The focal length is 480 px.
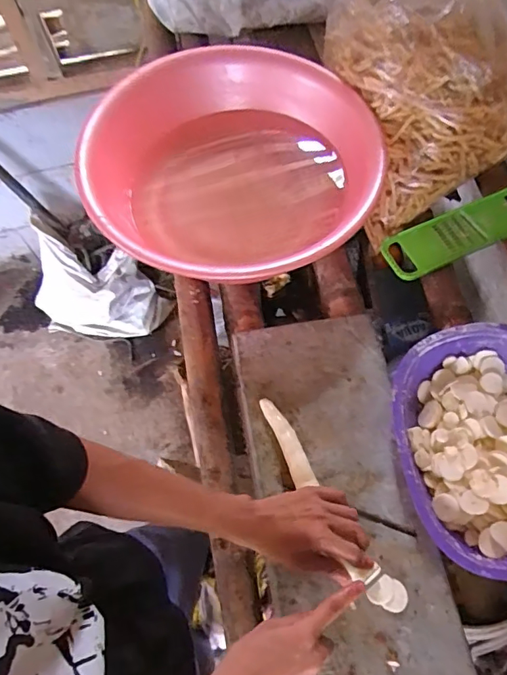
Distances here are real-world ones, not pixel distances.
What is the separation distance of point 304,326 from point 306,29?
2.056 ft

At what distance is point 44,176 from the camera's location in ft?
5.222

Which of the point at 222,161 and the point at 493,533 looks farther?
the point at 222,161

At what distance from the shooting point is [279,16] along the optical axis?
96.6cm

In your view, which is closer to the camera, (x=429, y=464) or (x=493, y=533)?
(x=493, y=533)

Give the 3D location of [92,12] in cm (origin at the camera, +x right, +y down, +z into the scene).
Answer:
(-39.0, -77.7, 133.4)

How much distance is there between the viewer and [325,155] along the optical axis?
0.831 m

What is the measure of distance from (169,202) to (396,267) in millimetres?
373

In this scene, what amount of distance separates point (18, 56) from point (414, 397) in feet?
4.360

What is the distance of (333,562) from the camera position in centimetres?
49.8

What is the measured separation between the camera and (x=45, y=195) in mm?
1633

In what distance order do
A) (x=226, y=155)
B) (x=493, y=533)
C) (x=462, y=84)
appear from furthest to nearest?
(x=226, y=155)
(x=462, y=84)
(x=493, y=533)

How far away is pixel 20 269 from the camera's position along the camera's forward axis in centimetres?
185.4

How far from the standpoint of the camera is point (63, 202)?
1620 millimetres

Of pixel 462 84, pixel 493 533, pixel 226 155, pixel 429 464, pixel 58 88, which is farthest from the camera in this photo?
pixel 58 88

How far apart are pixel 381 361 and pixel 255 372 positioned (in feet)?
0.589

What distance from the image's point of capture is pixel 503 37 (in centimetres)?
71.9

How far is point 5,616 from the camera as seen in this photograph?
0.286m

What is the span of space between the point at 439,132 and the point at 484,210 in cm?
16.2

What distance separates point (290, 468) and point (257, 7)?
82.0 centimetres

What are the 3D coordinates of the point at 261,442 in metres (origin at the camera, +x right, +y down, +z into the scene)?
(0.011, 0.142, 0.613)

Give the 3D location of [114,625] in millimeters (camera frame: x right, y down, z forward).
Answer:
(-143, 301, 469)

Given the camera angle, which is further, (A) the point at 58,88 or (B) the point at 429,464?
(A) the point at 58,88
